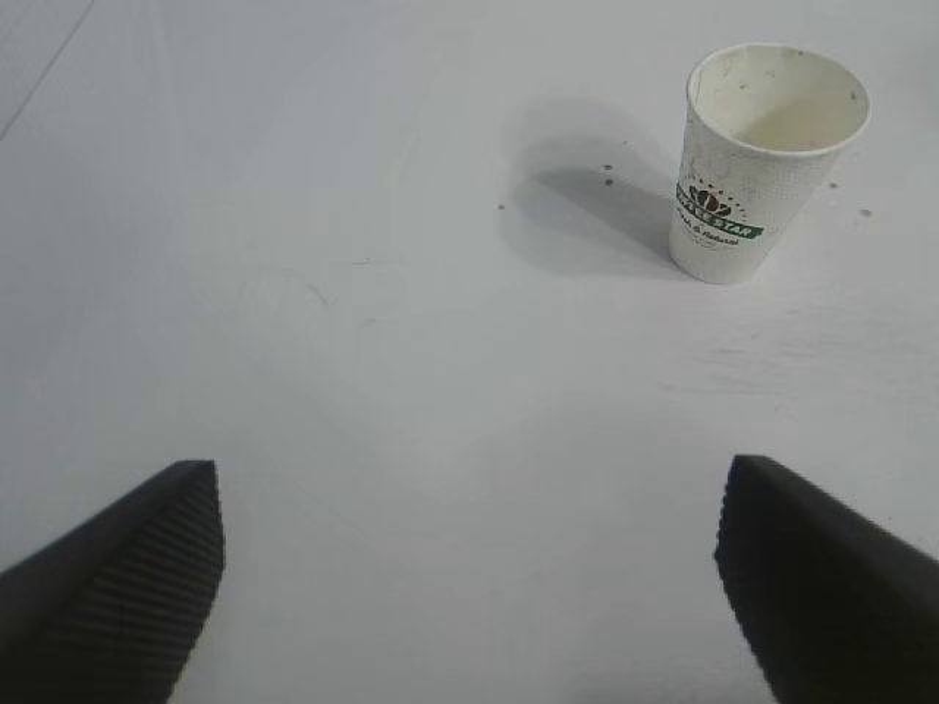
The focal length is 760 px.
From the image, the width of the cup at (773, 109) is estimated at seventy-four millimetres.
